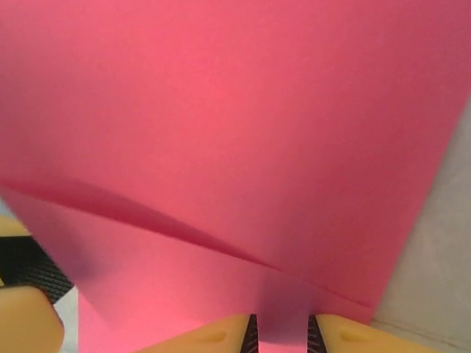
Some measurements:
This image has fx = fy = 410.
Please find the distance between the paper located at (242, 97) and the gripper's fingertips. approximately 0.053m
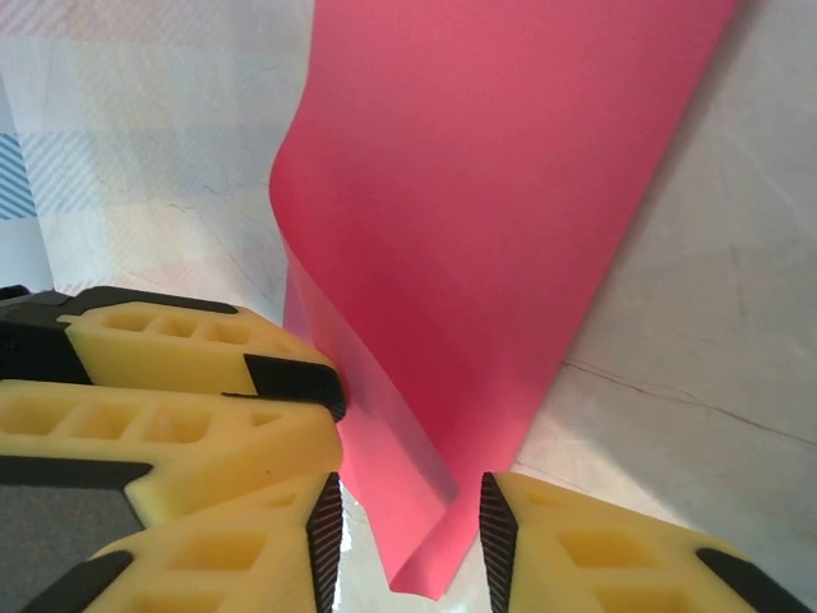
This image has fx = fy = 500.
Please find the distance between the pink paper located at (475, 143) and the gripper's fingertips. approximately 0.069m
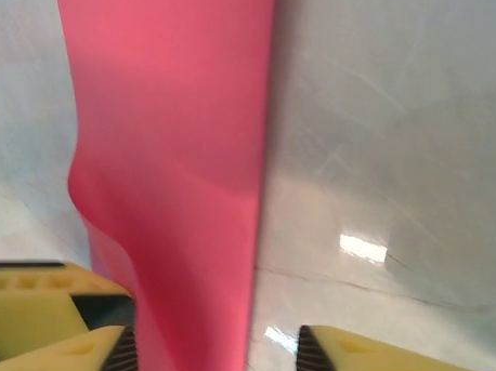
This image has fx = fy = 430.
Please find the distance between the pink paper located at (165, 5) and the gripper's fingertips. approximately 0.090m
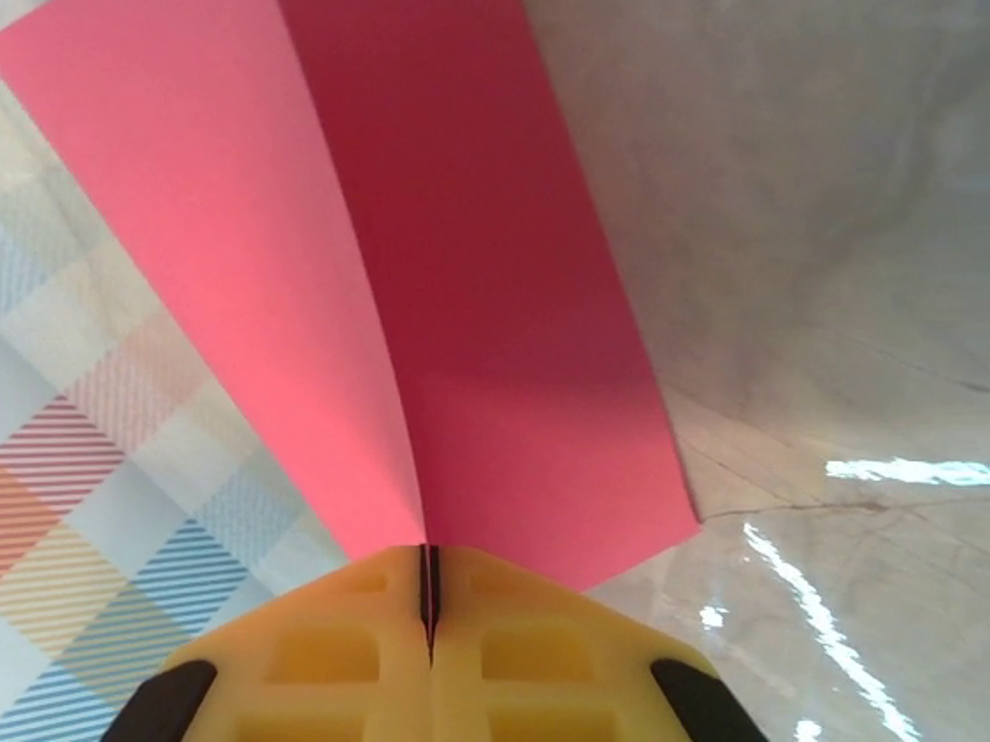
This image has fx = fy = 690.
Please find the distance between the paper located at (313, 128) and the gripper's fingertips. approximately 0.061m
